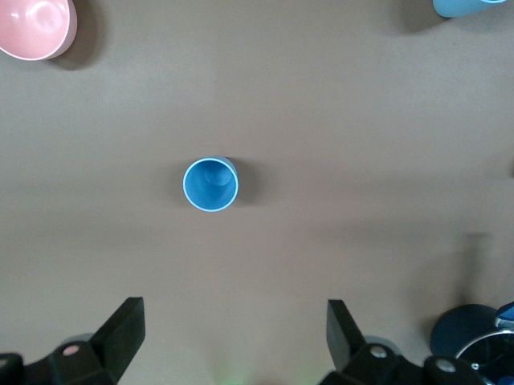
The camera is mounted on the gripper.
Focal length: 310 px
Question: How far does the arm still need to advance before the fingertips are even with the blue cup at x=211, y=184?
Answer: The blue cup at x=211, y=184 is 393 mm ahead.

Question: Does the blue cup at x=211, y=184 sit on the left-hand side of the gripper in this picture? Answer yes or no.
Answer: yes

